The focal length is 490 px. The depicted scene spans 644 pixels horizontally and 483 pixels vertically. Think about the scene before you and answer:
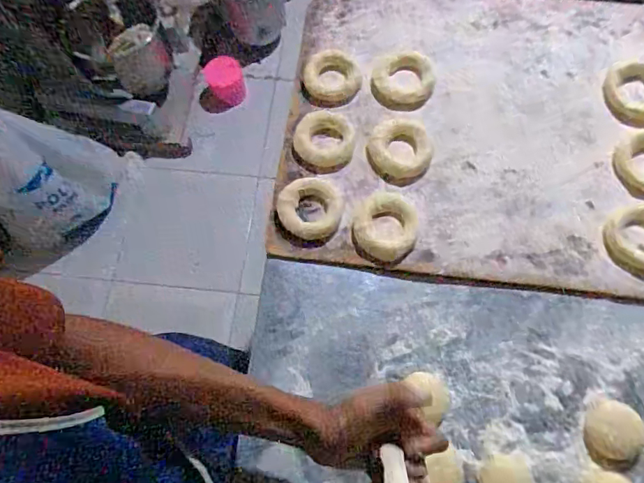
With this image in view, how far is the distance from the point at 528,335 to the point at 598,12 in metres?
0.473

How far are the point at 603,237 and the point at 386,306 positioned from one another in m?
0.266

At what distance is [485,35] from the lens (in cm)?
66.9

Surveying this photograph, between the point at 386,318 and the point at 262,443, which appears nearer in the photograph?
the point at 262,443

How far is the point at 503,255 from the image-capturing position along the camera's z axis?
1.845 ft

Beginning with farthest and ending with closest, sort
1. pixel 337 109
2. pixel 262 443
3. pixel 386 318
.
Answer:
1. pixel 337 109
2. pixel 386 318
3. pixel 262 443

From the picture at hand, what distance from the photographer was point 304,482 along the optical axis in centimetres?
49.6

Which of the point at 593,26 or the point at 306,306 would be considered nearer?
the point at 306,306

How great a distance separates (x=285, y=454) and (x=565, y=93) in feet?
1.819

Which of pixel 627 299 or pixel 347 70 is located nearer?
pixel 627 299

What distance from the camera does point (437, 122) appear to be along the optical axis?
2.025 feet

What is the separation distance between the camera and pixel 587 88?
2.053 ft

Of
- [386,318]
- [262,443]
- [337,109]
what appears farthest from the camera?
[337,109]

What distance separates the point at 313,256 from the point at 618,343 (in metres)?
0.348

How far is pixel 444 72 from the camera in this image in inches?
25.40

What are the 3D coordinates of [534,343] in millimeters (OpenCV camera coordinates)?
(232, 112, 531)

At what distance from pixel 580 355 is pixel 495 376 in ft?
0.312

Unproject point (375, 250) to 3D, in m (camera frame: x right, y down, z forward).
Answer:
(0.062, 0.011, 0.573)

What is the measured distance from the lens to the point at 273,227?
0.576 metres

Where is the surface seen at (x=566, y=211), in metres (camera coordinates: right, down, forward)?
(0.290, -0.035, 0.573)

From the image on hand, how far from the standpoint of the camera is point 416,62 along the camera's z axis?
64.6 cm

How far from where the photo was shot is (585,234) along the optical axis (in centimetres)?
56.4

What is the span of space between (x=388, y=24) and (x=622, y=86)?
0.316 metres
